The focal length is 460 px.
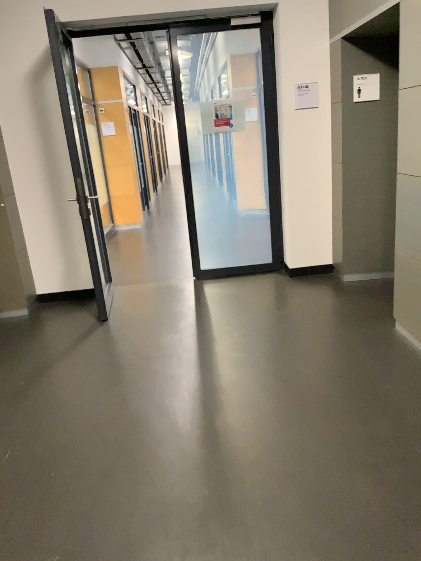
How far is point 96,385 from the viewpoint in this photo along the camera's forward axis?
2928 millimetres

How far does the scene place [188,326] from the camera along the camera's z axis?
3.71 meters

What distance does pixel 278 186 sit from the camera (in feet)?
14.6

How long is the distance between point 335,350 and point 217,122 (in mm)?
2515

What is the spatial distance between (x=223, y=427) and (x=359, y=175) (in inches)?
105

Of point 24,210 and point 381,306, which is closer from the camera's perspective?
point 381,306

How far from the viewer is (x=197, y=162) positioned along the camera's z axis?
15.2 feet

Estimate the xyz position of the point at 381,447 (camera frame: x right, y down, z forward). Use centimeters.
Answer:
(79, 79, 213)

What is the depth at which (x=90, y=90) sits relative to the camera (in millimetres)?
4316

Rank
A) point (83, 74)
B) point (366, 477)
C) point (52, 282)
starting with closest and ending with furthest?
point (366, 477)
point (83, 74)
point (52, 282)

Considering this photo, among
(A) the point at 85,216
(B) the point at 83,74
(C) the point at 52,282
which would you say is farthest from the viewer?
(C) the point at 52,282

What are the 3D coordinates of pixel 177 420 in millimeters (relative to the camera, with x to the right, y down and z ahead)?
(-171, 783, 2484)

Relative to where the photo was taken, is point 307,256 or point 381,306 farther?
point 307,256

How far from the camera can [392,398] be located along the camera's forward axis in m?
2.49

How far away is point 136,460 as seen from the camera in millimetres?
2207

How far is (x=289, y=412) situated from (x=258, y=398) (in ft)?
0.69

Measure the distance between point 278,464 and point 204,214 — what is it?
3203 mm

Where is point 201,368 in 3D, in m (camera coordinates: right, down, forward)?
(-0.05, 0.61, 3.03)

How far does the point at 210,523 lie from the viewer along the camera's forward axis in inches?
71.4

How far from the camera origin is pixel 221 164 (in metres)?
4.62

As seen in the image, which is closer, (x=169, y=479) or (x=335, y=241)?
(x=169, y=479)

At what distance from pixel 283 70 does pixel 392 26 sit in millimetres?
1064

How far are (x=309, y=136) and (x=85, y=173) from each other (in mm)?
2052
